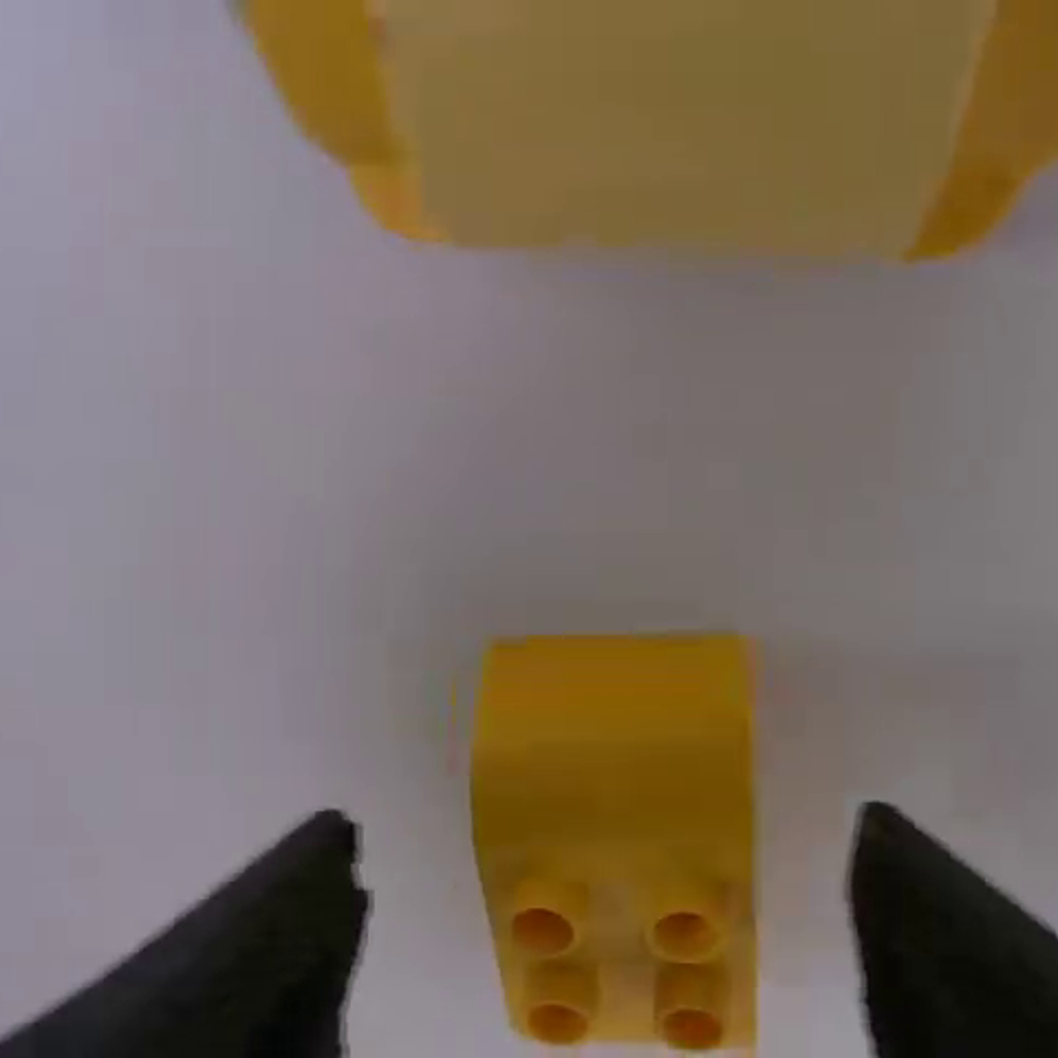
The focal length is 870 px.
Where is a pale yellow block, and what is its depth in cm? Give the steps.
Pixel: (785, 126)
Endpoints: (400, 127), (957, 127)
Apparent size = 957 - 400 = 557 px
Physical size ~ 3.2 cm
Distance = focal length * physical size / apparent size = 870 * 3.2 / 557 = 5.0 cm
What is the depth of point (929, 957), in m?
0.073
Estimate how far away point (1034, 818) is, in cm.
11.0
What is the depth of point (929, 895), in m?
0.072
